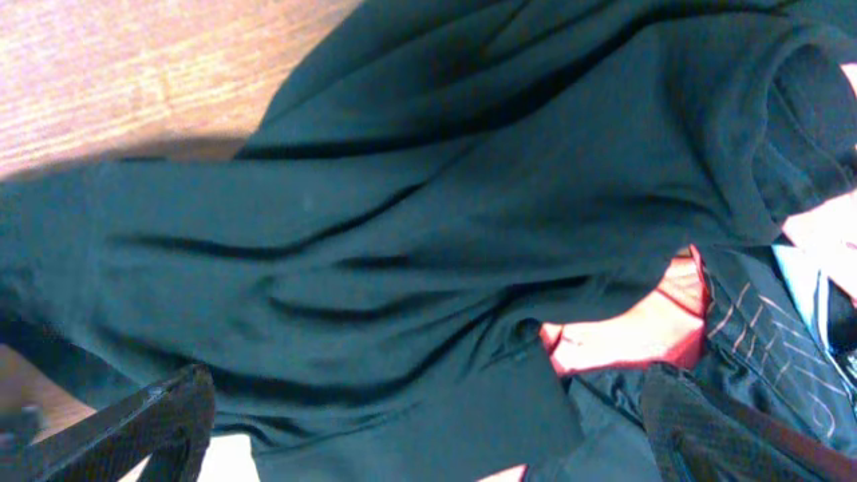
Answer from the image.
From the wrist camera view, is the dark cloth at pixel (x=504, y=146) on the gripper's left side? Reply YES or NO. NO
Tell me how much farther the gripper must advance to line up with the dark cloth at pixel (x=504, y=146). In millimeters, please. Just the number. 204
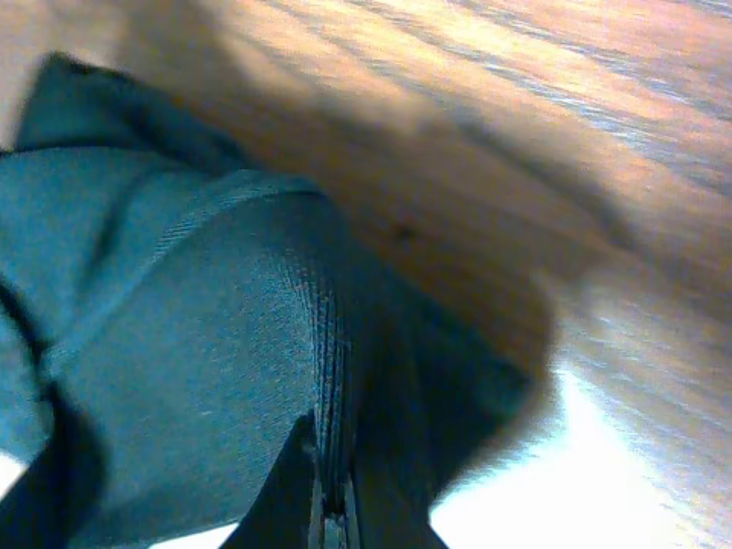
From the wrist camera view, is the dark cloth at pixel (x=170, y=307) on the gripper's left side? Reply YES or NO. YES
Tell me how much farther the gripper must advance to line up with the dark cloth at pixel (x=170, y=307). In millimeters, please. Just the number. 38
